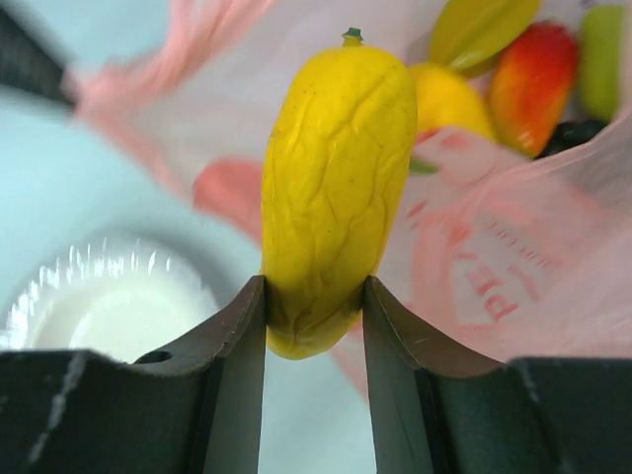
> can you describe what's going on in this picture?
a black gripper is holding a wrinkly yellow fruit-like object up close to the camera. behind it there's a whitish plastic bag with pink or red markings and several colourful fruit-like items inside. a round white object sits on the pale blue surface at the lower left.
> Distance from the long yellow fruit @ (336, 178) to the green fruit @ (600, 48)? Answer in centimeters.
27.9 cm
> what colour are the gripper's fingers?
the gripper's fingers are black.
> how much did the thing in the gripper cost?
i can't tell what it cost from a photo.
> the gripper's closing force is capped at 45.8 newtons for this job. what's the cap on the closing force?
45.8 newtons
